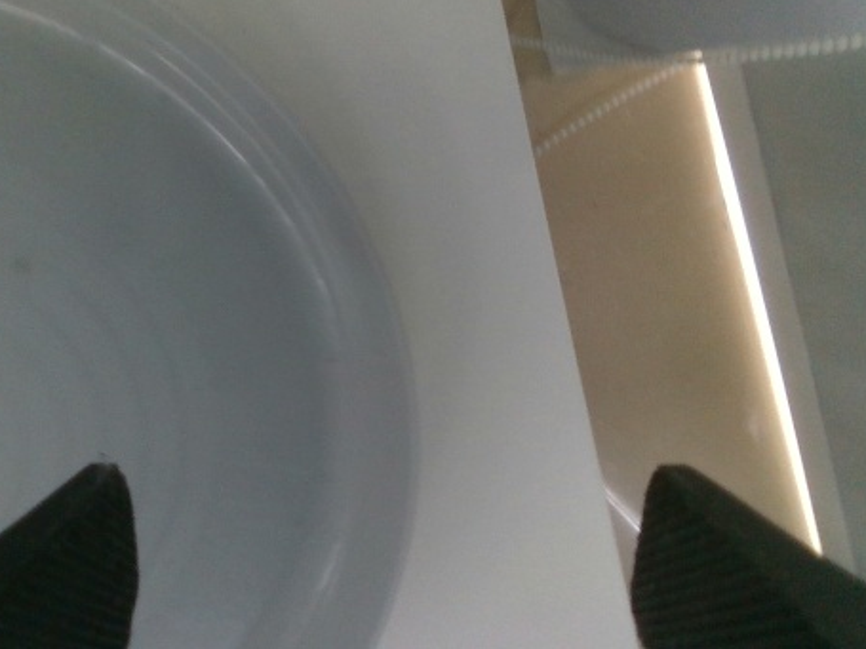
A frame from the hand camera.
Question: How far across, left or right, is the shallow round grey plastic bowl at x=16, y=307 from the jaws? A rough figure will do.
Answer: 0.07 m to the left, approximately.

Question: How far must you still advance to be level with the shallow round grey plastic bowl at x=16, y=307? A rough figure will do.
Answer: 0.05 m from the fingertips.

